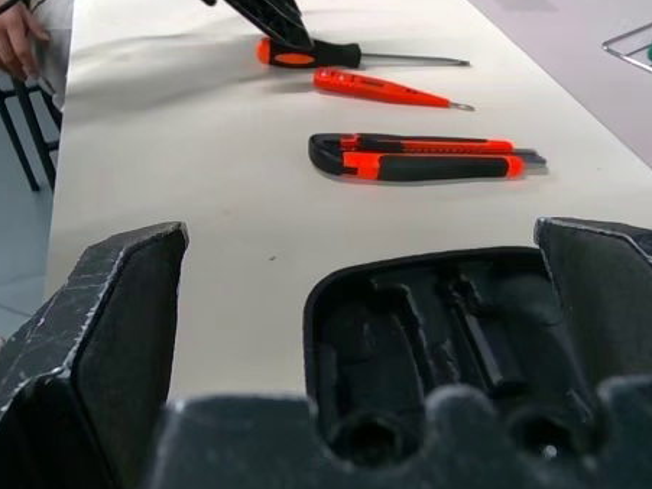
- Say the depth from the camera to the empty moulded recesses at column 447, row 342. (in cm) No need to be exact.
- 26 centimeters
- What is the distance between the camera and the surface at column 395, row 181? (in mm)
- 373 millimeters
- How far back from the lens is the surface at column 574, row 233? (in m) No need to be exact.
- 0.09 meters
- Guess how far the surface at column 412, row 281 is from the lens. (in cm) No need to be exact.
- 28 centimeters
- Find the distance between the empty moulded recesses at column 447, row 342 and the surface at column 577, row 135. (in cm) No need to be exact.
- 25 centimeters
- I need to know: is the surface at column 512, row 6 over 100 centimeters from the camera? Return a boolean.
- False
